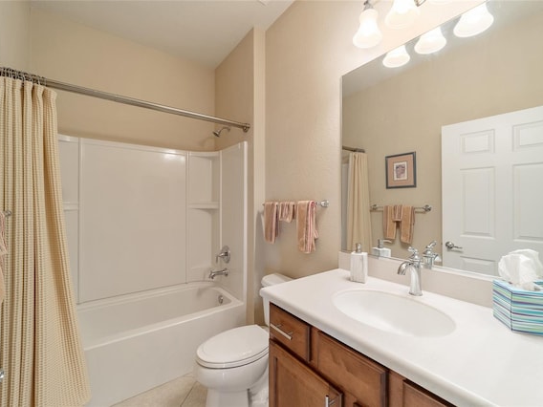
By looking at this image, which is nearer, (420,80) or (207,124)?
(420,80)

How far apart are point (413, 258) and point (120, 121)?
257 cm

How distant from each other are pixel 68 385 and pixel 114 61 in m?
2.50

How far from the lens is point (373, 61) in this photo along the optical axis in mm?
1204

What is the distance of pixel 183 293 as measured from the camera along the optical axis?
90.2 inches

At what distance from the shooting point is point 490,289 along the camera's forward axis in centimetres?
81

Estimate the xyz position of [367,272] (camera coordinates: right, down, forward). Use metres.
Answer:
(0.49, 0.35, 1.17)

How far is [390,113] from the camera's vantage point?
1.15m

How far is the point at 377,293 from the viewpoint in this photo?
1.00 m

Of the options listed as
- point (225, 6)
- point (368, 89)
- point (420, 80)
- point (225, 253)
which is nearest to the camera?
point (420, 80)

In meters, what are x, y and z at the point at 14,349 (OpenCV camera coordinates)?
(-1.21, 0.69, 1.12)

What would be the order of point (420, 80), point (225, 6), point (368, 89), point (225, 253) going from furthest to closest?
point (225, 253), point (225, 6), point (368, 89), point (420, 80)

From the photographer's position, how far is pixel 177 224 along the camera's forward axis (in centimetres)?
237

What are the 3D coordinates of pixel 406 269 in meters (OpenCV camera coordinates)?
(0.60, 0.30, 1.02)

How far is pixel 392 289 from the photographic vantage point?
1011 mm

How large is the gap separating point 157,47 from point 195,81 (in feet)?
1.44

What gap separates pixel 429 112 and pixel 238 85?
1.73 m

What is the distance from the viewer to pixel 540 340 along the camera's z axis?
609 millimetres

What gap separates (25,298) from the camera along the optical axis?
116cm

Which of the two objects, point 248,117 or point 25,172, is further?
point 248,117

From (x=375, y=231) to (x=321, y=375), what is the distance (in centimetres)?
71

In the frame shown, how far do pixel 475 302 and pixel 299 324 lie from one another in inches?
25.7
